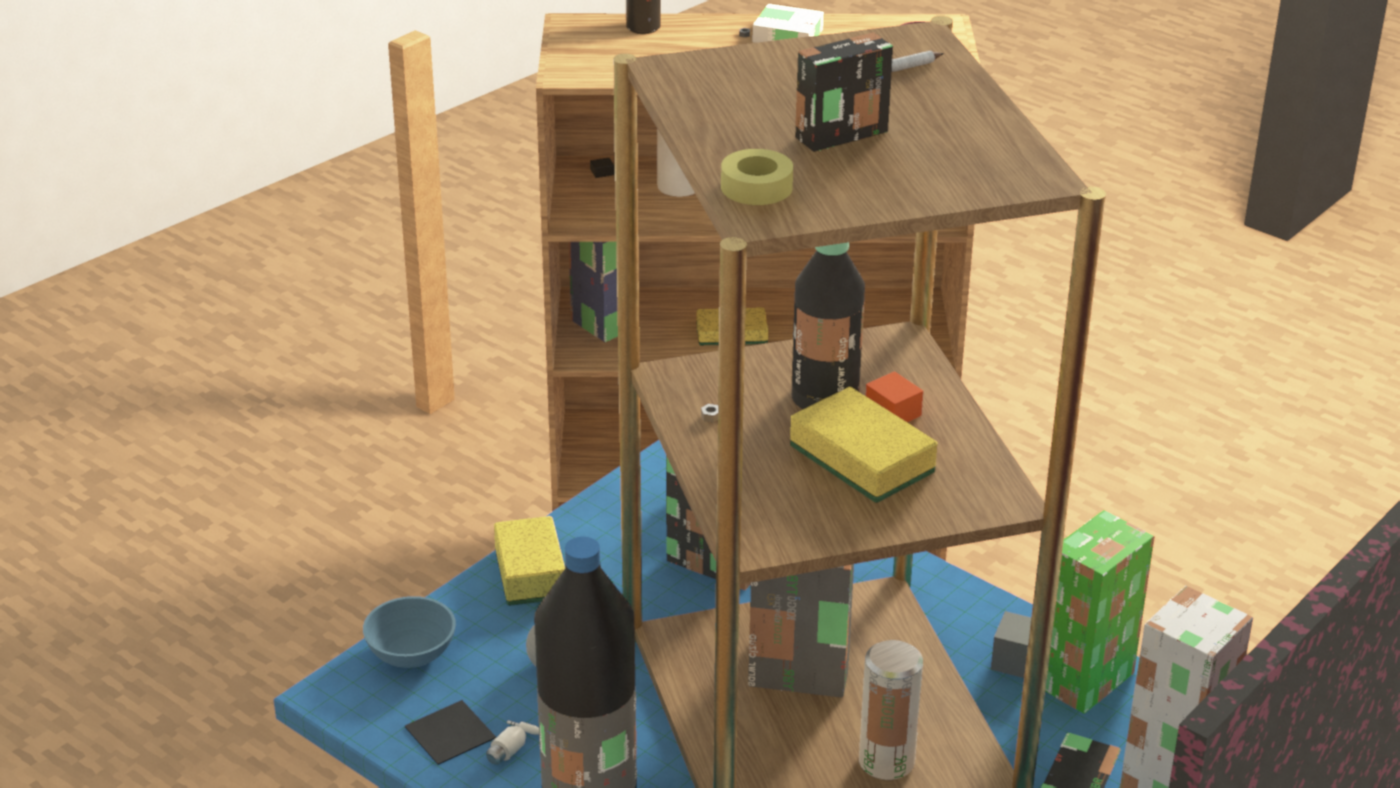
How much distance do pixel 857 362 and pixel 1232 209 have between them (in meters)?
3.102

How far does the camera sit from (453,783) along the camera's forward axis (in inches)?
84.54

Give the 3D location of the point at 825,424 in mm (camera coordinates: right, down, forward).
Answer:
(111, 27, 2005)

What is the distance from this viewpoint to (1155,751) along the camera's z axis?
6.781 ft

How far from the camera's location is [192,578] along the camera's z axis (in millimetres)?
3892

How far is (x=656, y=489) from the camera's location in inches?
99.70

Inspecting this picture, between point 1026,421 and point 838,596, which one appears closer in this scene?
point 838,596

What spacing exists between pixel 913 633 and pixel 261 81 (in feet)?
9.781

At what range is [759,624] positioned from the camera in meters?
2.195

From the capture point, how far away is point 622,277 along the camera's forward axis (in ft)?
6.817

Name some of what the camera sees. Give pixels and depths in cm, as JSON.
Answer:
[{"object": "bowl", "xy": [409, 631], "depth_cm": 232.0}]

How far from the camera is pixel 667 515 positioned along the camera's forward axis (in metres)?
2.391

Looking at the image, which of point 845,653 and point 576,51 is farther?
point 576,51

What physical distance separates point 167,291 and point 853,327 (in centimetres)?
290.6

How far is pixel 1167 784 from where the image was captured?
6.809ft

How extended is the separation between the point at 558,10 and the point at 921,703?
3512 millimetres

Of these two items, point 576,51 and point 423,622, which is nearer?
point 423,622

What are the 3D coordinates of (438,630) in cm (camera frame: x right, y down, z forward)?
(-26.6, 24.1, 231.2)
